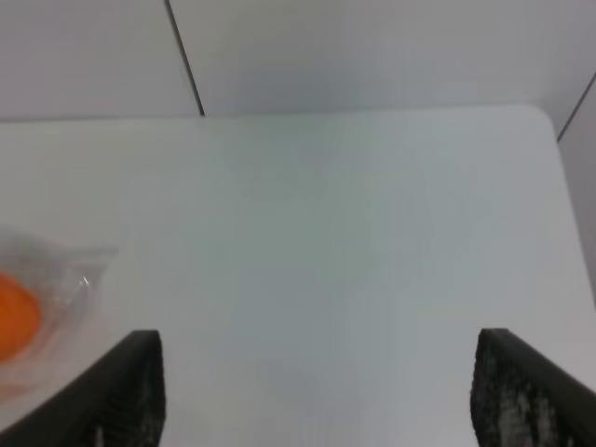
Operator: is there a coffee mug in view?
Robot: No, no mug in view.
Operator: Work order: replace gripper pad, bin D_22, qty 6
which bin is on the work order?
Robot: D_22
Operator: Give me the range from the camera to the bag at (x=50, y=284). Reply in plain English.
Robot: 504 mm from the camera.
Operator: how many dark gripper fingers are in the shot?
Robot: There are two dark gripper fingers.
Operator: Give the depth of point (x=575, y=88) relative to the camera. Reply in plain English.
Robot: I'd say 536 mm.
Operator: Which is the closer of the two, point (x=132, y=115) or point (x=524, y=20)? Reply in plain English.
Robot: Point (x=524, y=20) is closer.
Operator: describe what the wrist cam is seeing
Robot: A plain, pale surface with straight edges fills most of the view, with a lighter grey area beyond its far edge. At the left edge there's a bright orange rounded thing with what looks like clear plastic around it. Two dark, ridged gripper fingers show at the bottom corners.
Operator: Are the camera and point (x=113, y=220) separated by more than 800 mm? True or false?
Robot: false
